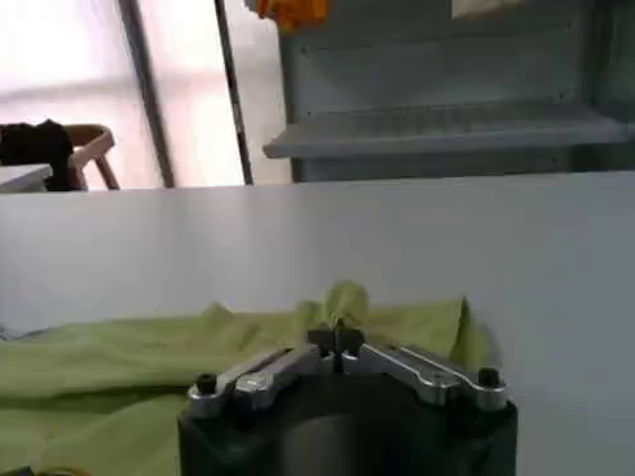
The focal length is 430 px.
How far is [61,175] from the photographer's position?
5.916ft

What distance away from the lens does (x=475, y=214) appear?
17.85 inches

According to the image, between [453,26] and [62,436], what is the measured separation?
1.41 meters

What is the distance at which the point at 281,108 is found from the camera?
1.70 meters

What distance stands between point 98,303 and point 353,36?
1.24 metres

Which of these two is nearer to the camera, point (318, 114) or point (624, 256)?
point (624, 256)

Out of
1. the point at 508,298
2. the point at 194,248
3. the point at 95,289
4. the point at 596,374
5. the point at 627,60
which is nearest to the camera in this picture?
the point at 596,374

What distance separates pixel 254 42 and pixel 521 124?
1.05 metres

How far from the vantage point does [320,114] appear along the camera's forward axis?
4.854ft

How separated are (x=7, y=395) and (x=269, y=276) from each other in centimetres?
19.9

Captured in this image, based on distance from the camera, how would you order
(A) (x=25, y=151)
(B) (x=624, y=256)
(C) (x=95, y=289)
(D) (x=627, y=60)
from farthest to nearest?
(A) (x=25, y=151), (D) (x=627, y=60), (C) (x=95, y=289), (B) (x=624, y=256)

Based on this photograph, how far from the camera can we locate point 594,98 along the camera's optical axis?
1.25 metres

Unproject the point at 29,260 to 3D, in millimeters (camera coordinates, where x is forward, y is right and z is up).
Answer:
(468, -315, -25)

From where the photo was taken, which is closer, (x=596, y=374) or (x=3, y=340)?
(x=596, y=374)

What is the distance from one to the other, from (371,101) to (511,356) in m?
1.30

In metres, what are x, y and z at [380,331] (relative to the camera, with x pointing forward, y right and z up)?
(0.281, 0.042, -0.062)

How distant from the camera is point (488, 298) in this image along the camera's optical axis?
0.31 metres

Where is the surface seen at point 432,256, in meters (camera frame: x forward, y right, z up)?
(0.378, 0.102, -0.017)

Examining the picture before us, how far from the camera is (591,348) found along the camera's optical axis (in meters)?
0.25

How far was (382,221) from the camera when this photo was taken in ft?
1.51

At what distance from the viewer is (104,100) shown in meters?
1.93

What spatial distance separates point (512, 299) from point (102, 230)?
0.47m

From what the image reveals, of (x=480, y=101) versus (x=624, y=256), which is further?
(x=480, y=101)
